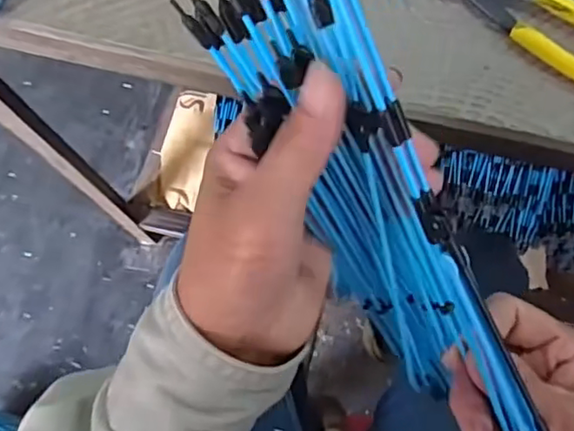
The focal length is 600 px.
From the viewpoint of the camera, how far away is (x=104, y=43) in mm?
383

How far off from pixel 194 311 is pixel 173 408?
3.8cm

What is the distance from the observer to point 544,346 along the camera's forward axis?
278 millimetres

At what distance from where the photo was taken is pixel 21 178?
3.866 ft

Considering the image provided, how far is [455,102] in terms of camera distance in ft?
1.167

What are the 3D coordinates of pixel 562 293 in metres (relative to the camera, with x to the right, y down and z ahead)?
(0.480, 0.135, 1.015)

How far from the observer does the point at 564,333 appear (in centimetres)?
27.3

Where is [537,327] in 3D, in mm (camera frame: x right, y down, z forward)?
(118, 52, 277)

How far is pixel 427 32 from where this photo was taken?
36.8 cm

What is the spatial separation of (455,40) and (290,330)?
0.225 meters

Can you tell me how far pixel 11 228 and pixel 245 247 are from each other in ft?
3.378

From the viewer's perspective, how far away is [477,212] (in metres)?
0.775

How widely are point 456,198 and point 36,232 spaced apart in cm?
76.0

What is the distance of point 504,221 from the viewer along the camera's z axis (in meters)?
0.840

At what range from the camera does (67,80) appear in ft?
3.736

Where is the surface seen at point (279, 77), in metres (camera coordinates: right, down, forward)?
(-0.002, -0.051, 0.217)

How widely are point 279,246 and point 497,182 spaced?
624 millimetres
